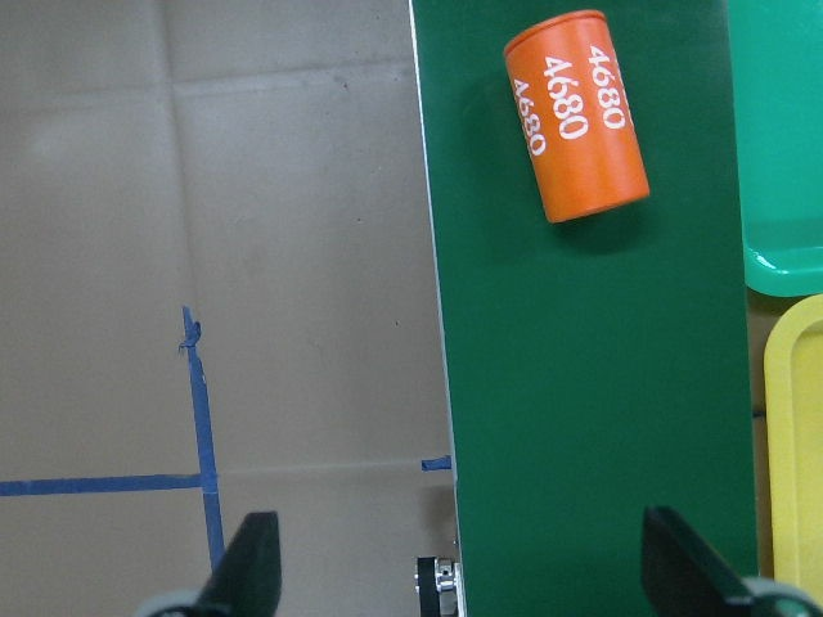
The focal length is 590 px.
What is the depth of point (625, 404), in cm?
29.3
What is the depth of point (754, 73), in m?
0.343
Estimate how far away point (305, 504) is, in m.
0.381
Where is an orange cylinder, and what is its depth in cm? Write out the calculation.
Position in the image: (561, 61)
Edges: (523, 128), (627, 101)
Size in the image = sqrt((627 - 523)^2 + (128 - 101)^2) = 107 px
Real size ≈ 4.5 cm
Depth = focal length * real size / size in the image = 590 * 4.5 / 107 = 24.8 cm
